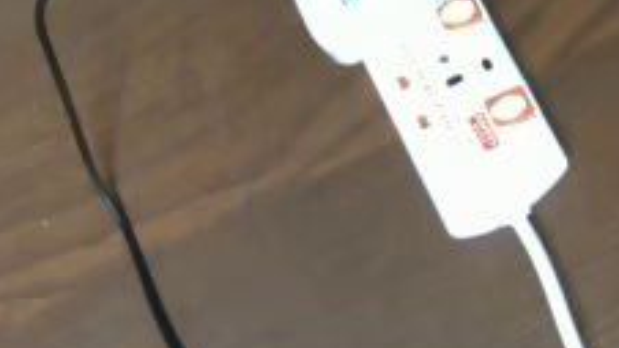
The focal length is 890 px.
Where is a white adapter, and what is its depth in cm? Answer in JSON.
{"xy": [395, 15], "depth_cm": 41.2}
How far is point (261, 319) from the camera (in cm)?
46.3
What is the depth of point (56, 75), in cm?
51.3
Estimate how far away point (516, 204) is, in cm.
41.4
